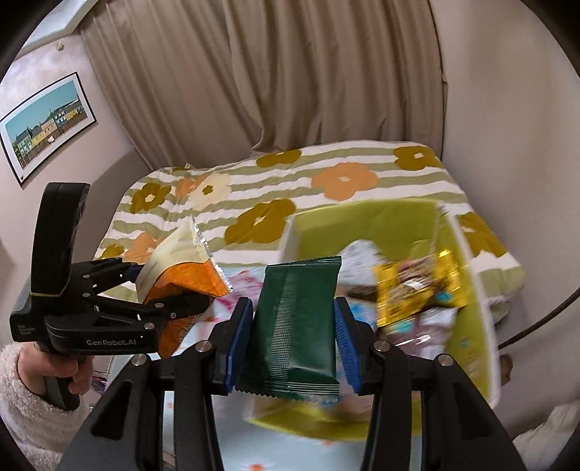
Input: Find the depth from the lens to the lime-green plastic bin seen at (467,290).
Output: The lime-green plastic bin seen at (467,290) sits about 208 millimeters away.
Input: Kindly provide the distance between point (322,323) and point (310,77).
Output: Straight line: 1349 millimeters.
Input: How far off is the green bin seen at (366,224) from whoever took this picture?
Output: Roughly 352 millimeters from the viewpoint.
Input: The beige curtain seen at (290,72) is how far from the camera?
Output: Approximately 941 millimeters.
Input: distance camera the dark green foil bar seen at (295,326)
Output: Estimated at 105 millimeters.
